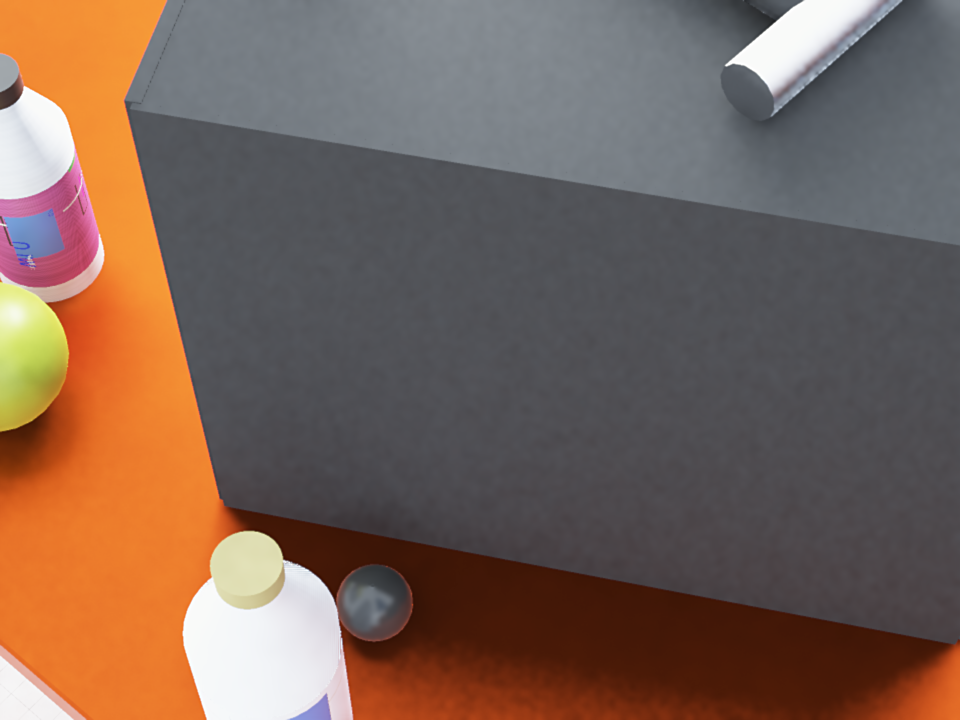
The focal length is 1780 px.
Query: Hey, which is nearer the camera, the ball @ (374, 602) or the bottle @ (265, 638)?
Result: The bottle is nearer the lens.
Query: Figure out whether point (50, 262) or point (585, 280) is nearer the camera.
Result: Point (585, 280) is the nearer one.
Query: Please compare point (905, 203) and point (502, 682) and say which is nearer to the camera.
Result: Point (905, 203) is nearer.
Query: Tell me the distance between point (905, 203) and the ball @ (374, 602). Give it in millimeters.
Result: 361 mm
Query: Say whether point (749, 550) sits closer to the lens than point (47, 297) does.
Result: Yes
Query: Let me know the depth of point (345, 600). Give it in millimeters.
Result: 915 mm or so.
